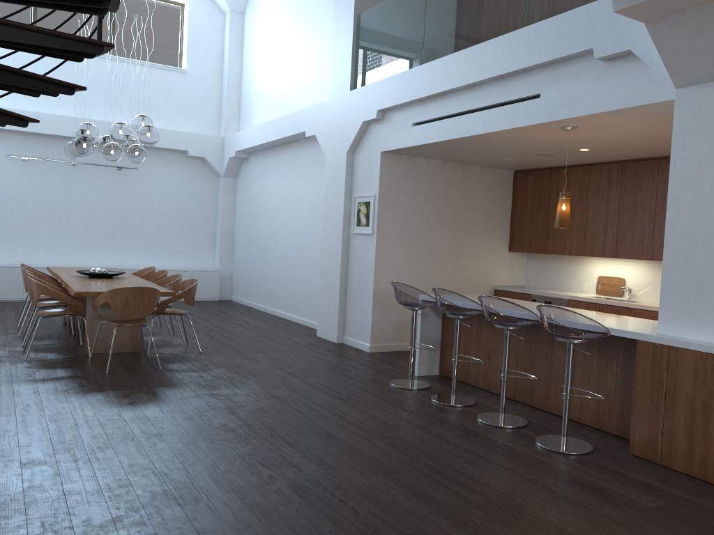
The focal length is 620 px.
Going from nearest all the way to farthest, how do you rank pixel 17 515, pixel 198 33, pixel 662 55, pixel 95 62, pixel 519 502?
1. pixel 17 515
2. pixel 519 502
3. pixel 662 55
4. pixel 95 62
5. pixel 198 33

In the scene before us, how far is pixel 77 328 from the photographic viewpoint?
836 cm

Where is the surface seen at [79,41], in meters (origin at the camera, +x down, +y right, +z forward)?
(-1.23, -1.52, 3.37)

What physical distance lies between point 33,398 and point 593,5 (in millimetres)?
5394

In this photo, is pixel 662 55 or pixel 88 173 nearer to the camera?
pixel 662 55

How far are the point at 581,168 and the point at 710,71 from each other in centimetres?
383

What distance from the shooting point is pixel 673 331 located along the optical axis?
4.19m

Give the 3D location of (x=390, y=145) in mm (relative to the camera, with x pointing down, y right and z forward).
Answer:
(-1466, 408, 7451)

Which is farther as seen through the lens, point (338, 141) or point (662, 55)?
point (338, 141)

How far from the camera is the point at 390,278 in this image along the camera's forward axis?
784 centimetres

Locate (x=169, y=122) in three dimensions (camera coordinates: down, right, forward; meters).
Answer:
(-2.91, -3.74, 12.36)

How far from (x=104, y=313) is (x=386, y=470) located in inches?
169

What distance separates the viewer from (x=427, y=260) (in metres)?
8.10

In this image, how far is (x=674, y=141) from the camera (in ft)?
13.8

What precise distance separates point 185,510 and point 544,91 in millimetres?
4349

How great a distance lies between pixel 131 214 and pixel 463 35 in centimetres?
813

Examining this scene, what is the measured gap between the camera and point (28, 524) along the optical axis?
285 centimetres

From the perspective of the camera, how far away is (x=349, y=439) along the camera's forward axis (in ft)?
14.2

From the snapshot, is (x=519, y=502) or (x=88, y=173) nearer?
(x=519, y=502)

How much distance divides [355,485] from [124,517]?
4.06ft

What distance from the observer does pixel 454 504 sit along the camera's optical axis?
333cm

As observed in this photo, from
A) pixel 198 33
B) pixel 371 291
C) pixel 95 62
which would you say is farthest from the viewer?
pixel 198 33

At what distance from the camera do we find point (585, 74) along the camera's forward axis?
197 inches
